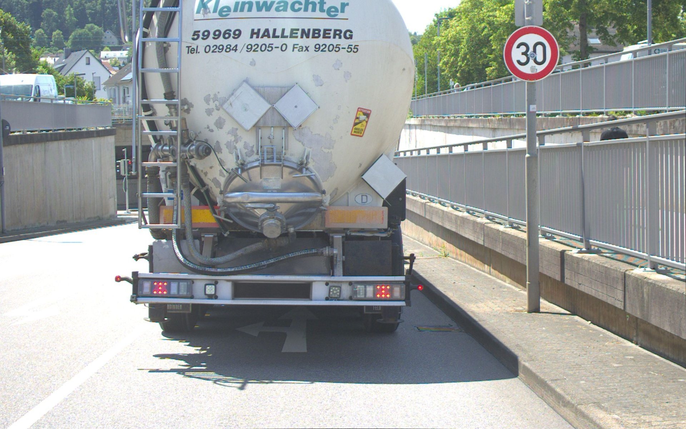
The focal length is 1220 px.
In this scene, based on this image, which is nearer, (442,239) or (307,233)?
(307,233)

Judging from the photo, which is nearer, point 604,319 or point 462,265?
point 604,319

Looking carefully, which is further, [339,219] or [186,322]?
[186,322]

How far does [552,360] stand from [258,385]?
7.94 ft

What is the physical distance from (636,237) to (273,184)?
3386 millimetres

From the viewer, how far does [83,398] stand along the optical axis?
8.92 meters

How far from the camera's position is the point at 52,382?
31.5 ft

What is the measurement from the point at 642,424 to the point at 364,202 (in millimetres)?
4232

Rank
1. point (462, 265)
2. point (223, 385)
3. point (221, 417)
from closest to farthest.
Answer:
point (221, 417) < point (223, 385) < point (462, 265)

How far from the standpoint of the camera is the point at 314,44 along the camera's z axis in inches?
399

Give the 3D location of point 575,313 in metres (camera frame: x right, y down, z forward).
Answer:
(2.55, 1.12, 13.30)

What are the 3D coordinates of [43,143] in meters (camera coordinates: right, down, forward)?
(-10.52, -2.35, 43.31)

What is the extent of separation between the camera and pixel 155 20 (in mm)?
10348

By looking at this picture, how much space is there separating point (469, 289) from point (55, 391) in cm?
868

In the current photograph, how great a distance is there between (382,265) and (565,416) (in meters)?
2.64

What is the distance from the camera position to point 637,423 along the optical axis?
7303mm

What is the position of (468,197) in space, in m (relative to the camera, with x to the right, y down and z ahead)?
(2.47, -0.24, 23.69)

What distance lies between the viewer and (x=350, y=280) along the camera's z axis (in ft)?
34.6

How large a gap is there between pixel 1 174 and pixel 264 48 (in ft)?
96.3

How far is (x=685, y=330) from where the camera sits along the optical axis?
896 centimetres

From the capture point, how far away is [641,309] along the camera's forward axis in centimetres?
1020

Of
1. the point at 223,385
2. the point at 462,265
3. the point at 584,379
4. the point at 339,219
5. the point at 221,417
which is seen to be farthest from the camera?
the point at 462,265

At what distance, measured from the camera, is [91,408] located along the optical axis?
27.8 feet
